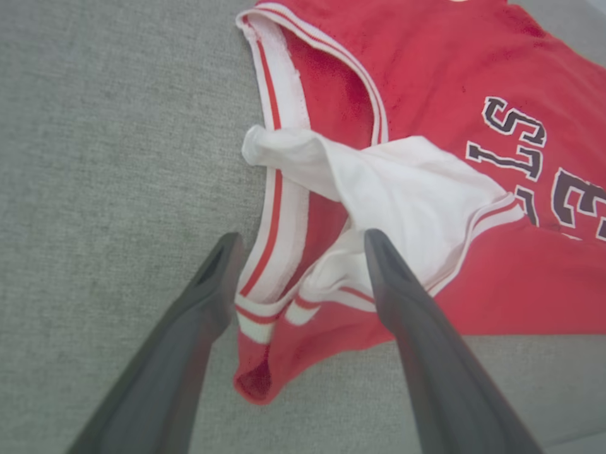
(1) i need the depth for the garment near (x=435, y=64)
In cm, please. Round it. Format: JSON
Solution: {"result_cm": 19}
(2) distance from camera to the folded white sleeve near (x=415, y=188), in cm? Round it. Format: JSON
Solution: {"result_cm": 15}
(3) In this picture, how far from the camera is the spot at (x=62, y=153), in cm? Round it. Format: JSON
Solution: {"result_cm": 13}
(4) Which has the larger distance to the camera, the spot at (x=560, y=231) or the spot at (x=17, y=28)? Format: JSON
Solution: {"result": "spot at (x=560, y=231)"}
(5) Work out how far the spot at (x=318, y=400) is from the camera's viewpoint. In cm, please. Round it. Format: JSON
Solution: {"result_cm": 15}
